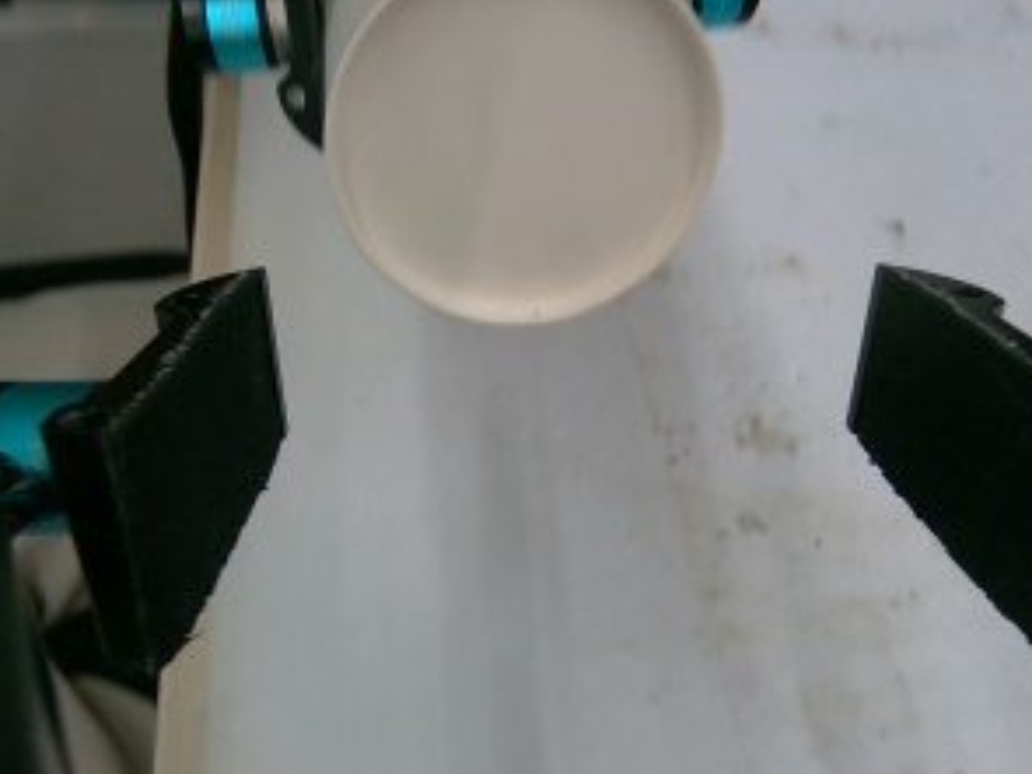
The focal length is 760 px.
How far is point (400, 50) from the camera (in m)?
0.107
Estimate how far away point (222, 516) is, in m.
0.087
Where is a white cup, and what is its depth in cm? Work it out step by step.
Pixel: (526, 134)
Endpoints: (327, 127), (718, 127)
Size in the image = 718 - 327 = 391 px
Actual size ≈ 5.8 cm
Depth = focal length * actual size / size in the image = 760 * 5.8 / 391 = 11.3 cm
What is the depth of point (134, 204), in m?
1.128
